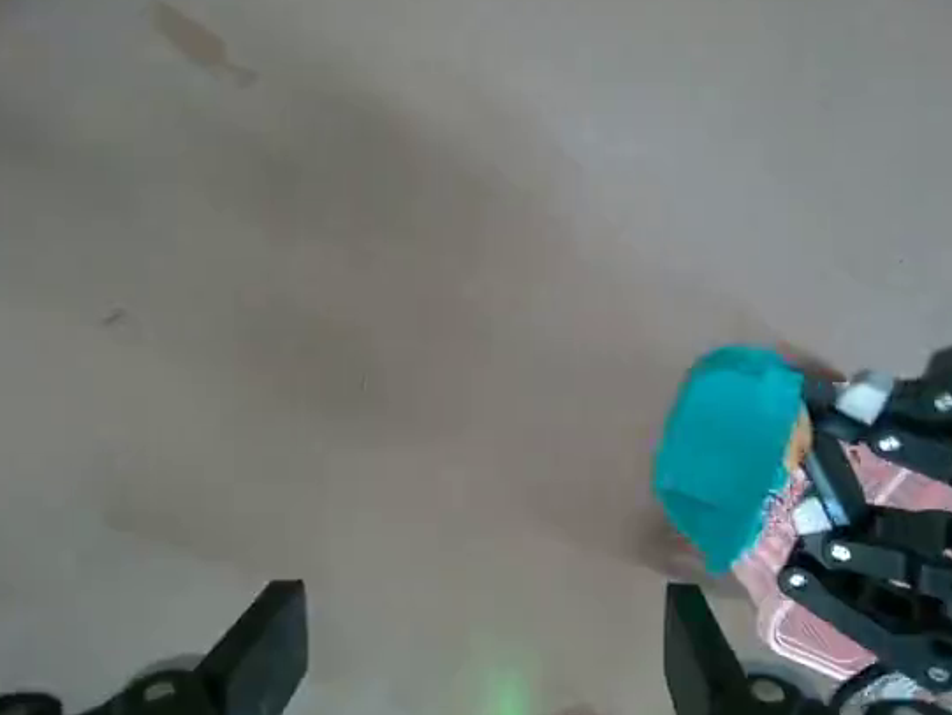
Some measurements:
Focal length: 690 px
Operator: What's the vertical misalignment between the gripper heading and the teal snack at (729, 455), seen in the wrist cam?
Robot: 0.6 in up
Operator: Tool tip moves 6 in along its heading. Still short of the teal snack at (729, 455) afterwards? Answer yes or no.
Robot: no
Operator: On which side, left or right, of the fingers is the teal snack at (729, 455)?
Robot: right
